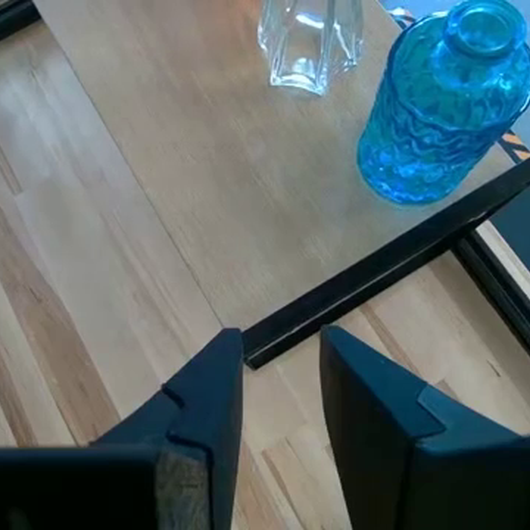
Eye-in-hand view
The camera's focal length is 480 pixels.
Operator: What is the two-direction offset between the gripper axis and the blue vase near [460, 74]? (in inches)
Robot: It's 3.1 in right and 2.4 in up in the gripper's frame.
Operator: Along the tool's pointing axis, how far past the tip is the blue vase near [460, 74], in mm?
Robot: 109 mm along the approach axis.
